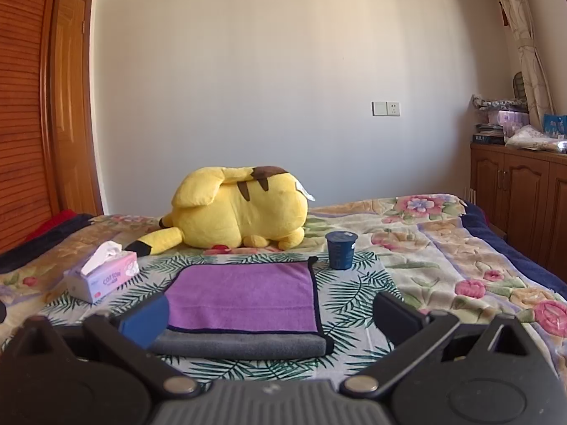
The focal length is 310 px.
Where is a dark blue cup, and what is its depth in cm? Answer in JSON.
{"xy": [341, 241], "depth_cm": 59.7}
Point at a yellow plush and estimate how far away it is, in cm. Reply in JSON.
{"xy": [232, 207], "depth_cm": 81.9}
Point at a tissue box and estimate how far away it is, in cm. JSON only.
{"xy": [88, 288], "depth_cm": 49.5}
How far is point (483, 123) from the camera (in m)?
1.516
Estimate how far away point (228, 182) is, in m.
0.843
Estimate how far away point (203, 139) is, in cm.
179.5
